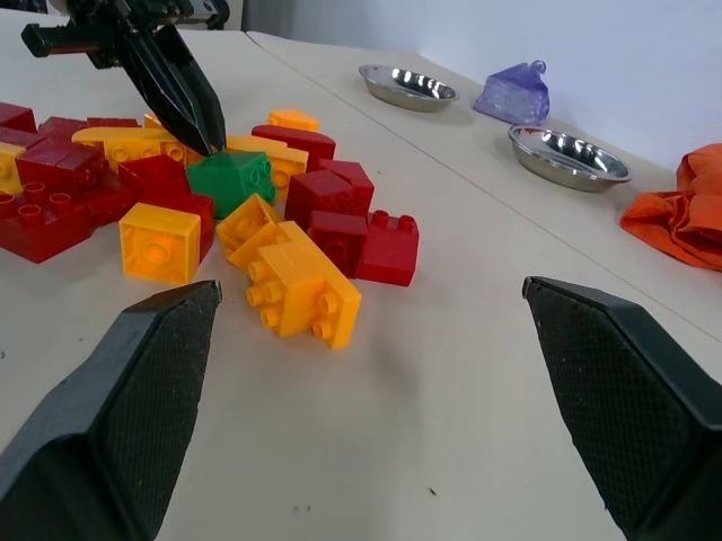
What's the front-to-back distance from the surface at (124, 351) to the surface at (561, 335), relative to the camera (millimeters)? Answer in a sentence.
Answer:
The offset in depth of the surface at (561, 335) relative to the surface at (124, 351) is 22mm.
